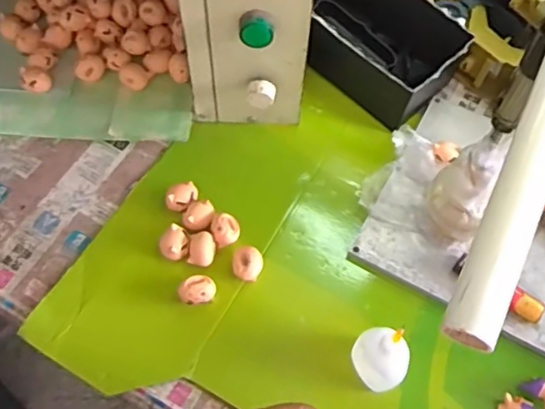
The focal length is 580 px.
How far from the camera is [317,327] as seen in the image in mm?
499

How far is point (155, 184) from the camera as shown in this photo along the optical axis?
55.1cm

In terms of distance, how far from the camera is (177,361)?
478mm

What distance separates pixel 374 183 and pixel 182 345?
22.4cm

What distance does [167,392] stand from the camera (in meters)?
0.473

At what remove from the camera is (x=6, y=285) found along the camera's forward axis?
1.670 feet

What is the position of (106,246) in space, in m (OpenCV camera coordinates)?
(-0.151, 0.038, 0.525)

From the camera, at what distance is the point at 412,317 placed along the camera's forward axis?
49.9 cm

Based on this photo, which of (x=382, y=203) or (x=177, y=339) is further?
(x=382, y=203)

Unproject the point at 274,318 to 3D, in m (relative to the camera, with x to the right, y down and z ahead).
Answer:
(0.002, 0.098, 0.499)

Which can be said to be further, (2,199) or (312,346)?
(2,199)

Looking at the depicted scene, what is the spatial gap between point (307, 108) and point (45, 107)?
0.863 ft

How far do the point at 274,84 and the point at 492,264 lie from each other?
1.123 ft

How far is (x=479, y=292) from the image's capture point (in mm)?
212

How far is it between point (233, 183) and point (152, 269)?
11.2 centimetres

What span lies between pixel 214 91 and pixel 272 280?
7.17 inches

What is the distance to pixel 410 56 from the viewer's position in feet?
1.991

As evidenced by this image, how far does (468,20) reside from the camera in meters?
0.579

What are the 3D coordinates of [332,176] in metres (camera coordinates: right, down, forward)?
(0.059, -0.027, 0.561)

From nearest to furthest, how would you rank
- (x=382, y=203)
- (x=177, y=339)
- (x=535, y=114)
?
(x=535, y=114)
(x=177, y=339)
(x=382, y=203)

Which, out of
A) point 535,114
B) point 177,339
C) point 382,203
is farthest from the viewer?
point 382,203

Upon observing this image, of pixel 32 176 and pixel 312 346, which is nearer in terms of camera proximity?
pixel 312 346

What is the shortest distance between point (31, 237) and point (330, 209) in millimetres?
277
